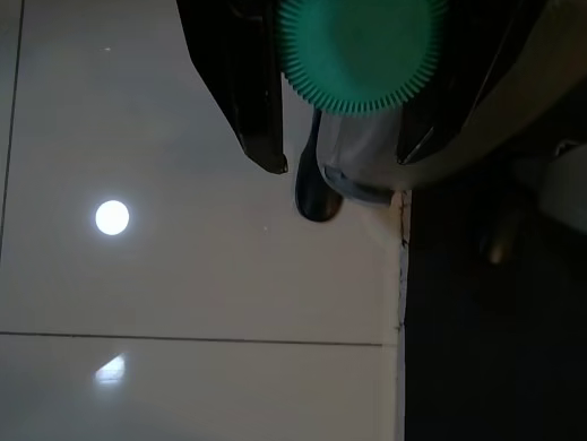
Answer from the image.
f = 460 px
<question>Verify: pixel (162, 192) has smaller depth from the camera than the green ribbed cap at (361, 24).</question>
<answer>nope</answer>
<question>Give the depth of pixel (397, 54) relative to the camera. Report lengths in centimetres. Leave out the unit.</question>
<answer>8.0</answer>
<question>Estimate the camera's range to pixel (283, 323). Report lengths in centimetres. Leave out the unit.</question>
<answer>61.6</answer>
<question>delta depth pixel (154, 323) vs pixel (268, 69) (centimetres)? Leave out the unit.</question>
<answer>53.4</answer>
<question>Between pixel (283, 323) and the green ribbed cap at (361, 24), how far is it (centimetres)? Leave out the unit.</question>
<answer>56.7</answer>
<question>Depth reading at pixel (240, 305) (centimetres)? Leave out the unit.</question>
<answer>61.5</answer>
